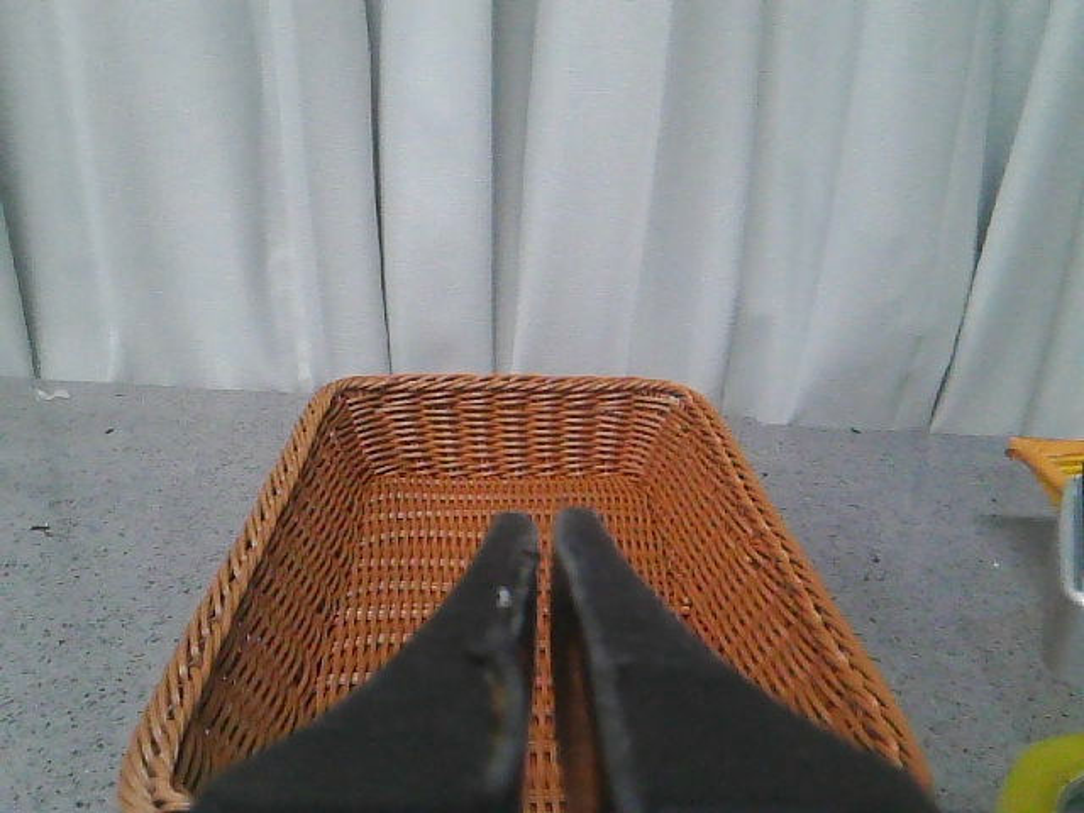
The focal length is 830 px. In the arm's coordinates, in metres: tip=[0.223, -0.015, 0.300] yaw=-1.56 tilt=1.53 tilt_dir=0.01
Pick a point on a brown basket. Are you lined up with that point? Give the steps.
Brown basket: at (393, 475)
Spot straight below the gripper: below the image
Offset right in the image ≈ -0.070 m
Offset up in the image ≈ 0.361 m
Image right, in the arm's axes = (cos(yaw), sin(yaw)) = (cos(-1.56), sin(-1.56)) = (0.011, -1.000)
Image up, in the arm's axes = (-sin(yaw), cos(yaw)) = (1.000, 0.011)
Move = offset right × image right + offset up × image up = -0.070 × (0.011, -1.000) + 0.361 × (1.000, 0.011) = (0.360, 0.074) m
Goal = tip + move = (0.223, -0.015) + (0.360, 0.074) = (0.583, 0.059) m
Distance to move = √(0.360² + 0.074²) = 0.368 m
Lined up (within 0.02 m)? 0.368 ≥ 0.02, so no
